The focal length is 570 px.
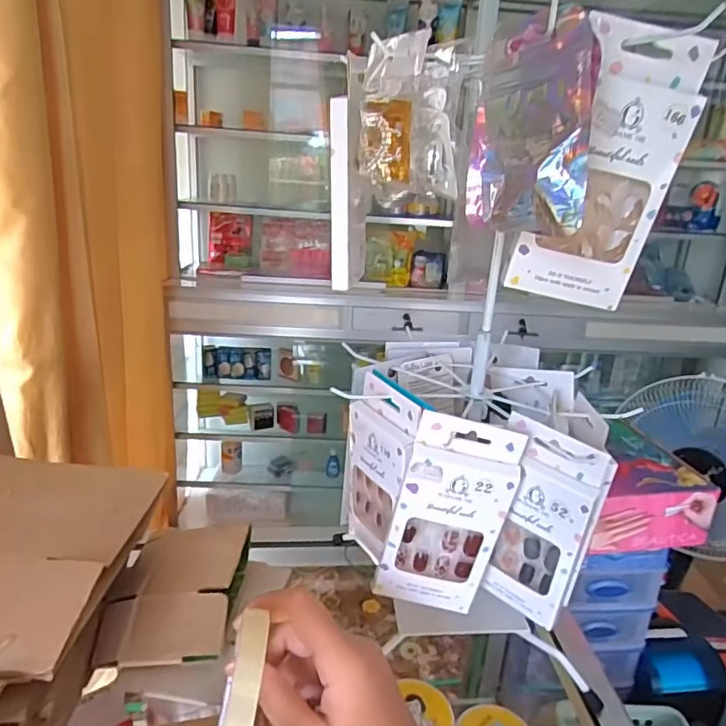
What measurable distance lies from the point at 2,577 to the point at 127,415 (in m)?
1.170

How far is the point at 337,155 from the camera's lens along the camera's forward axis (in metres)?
0.356

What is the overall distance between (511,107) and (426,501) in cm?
23.3

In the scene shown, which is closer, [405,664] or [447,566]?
[447,566]

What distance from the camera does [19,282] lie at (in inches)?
39.76

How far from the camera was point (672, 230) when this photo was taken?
2143 mm

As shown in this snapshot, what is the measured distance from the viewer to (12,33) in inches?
34.76

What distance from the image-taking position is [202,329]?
1841 mm

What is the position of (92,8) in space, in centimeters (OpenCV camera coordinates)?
(-51.6, -67.7, 109.5)

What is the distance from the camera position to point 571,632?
481 millimetres

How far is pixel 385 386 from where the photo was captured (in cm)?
40.6

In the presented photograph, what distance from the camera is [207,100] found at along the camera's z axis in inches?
76.69

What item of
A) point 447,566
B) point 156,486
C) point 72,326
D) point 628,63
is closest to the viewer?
point 628,63

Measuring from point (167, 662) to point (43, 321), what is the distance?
0.821 meters

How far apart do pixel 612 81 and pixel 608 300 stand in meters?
0.117

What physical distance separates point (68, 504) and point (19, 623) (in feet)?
0.340

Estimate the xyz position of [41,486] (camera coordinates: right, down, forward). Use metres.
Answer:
(-0.261, 0.101, 0.465)

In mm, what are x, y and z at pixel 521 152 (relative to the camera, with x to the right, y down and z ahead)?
(76, -102, 274)

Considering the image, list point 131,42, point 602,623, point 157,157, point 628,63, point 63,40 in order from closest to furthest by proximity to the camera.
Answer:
1. point 628,63
2. point 602,623
3. point 63,40
4. point 131,42
5. point 157,157

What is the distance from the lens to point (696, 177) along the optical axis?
2.018m

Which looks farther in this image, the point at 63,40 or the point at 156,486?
the point at 63,40

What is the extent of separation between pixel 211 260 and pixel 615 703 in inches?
75.16
